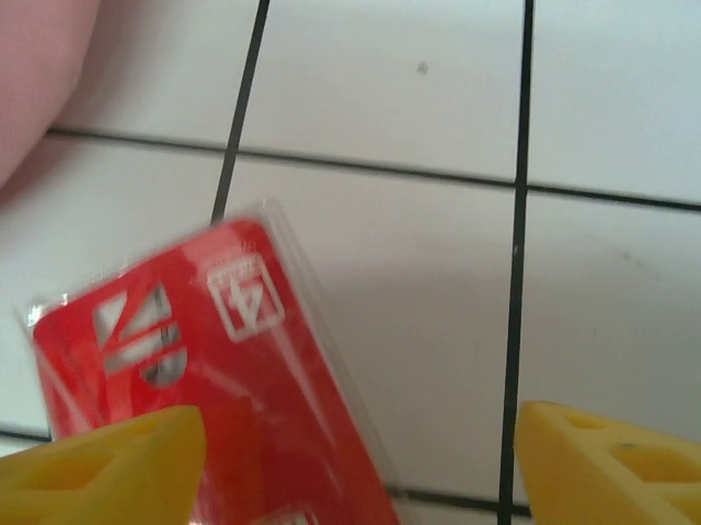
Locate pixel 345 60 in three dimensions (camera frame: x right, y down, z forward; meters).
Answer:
(-0.002, -0.076, 0.157)

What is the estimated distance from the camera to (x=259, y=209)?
145 millimetres

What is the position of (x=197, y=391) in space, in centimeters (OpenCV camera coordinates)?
(-4.4, 3.6, 12.5)

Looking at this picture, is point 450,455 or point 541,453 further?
point 450,455

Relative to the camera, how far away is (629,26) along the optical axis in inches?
6.28

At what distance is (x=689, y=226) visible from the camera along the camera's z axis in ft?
0.466

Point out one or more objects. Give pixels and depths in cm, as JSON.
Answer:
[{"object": "packet", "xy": [208, 372], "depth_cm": 12.7}]

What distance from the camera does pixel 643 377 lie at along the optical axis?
0.430ft

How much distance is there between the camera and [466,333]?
0.135 metres

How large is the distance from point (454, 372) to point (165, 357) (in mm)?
87

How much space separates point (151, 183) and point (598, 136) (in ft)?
0.510

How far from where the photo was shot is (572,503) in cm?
7.1

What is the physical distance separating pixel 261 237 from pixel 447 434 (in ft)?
0.270

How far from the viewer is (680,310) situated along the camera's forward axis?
0.136 m

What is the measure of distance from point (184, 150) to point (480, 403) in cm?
12.8

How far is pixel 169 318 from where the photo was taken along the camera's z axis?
0.429 ft

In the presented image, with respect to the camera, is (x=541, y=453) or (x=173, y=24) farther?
(x=173, y=24)

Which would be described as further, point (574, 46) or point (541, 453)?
point (574, 46)
